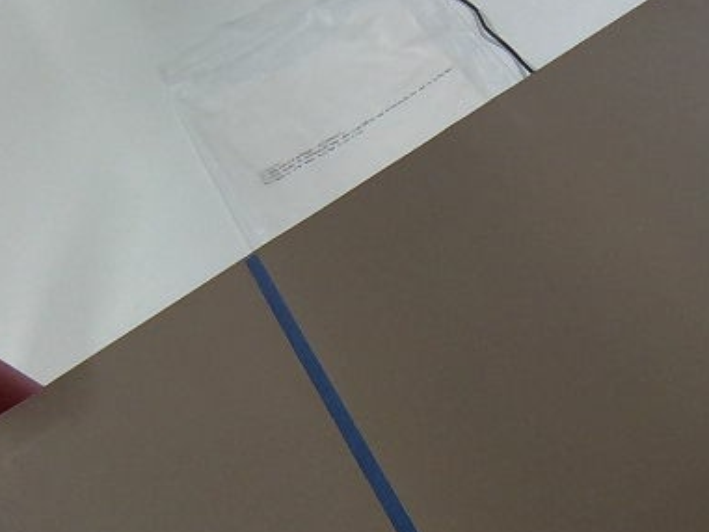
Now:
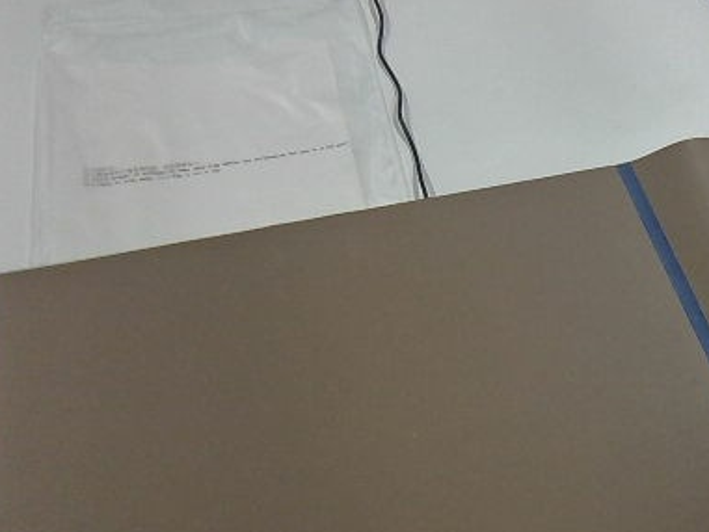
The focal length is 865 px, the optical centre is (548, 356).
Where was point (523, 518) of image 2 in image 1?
out of view
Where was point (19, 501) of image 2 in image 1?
[371, 381]
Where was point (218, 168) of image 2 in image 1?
[361, 128]
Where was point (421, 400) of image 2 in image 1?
[633, 198]
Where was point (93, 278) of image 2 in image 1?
[337, 215]
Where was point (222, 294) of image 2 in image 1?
[439, 187]
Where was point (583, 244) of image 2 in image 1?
[704, 35]
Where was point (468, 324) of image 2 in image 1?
[641, 131]
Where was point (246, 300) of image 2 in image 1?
[460, 184]
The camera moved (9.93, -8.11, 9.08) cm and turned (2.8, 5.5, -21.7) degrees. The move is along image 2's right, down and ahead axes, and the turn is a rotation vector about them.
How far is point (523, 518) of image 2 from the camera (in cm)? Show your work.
Same point in image 1: out of view, so can't triangulate
Depth: about 44.0 cm
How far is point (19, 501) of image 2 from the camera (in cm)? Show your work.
Same point in image 1: (371, 381)
Lens distortion: small
Corrected for the turn = (371, 381) rotated by (-2.8, -5.5, 21.7) degrees = (280, 339)
Disparity in x = 280 - 19 = 261 px
Pixels from centre = 280 - 548 = -268 px
Depth = (focal length * move right - pixels from centre * move ahead) / disparity = (865 * 9.93 - (-268) * 9.08) / 261 = (8589.45 - (-2433.44)) / 261 = 11022.89 / 261 = 42.2 cm
